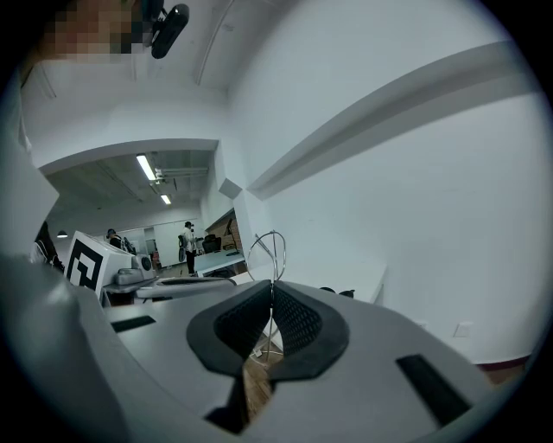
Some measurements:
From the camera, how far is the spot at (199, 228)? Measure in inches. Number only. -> 228.1
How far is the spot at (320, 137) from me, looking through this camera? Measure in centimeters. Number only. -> 62.7
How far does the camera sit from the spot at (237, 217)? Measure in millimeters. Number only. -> 1542
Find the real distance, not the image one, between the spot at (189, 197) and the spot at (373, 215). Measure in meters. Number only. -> 6.982
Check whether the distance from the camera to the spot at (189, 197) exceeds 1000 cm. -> no
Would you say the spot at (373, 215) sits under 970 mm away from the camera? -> yes
